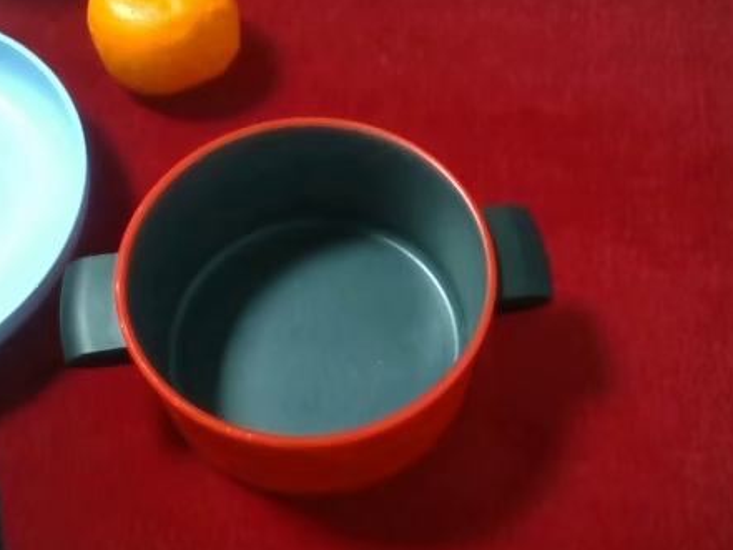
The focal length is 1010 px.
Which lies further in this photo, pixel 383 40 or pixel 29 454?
pixel 383 40

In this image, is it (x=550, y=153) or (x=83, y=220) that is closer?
(x=83, y=220)

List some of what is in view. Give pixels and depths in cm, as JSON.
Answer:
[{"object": "pot", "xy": [309, 466], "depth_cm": 36.6}]

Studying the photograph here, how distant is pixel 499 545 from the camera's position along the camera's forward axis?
40.0 centimetres

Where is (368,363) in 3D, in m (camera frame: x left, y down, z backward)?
(-0.001, 0.038, -0.435)

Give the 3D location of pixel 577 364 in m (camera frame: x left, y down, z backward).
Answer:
(-0.091, 0.039, -0.438)

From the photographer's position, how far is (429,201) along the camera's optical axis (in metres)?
0.43

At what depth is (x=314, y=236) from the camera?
1.537 feet

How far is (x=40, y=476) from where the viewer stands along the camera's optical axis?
0.42 meters

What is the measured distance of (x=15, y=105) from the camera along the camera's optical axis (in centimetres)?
50.2

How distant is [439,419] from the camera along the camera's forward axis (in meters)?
0.39

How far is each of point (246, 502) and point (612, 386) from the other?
161mm

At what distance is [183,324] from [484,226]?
0.14 m

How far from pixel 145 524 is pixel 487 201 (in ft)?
0.69

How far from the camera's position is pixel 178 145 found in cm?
49.8

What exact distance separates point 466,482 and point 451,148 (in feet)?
0.55

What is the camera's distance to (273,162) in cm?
43.4

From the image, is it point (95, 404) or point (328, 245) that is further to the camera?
point (328, 245)
